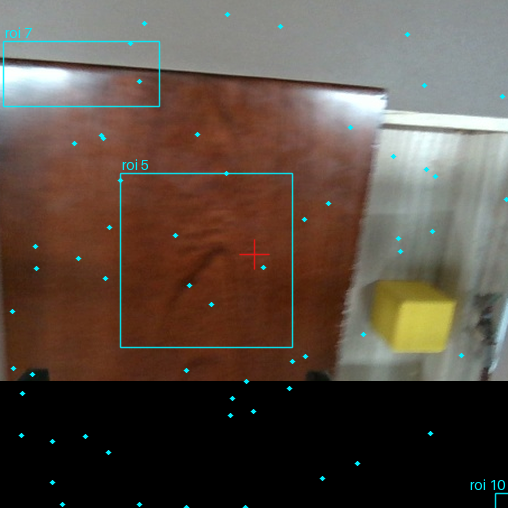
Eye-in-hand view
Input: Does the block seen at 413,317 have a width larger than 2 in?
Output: yes
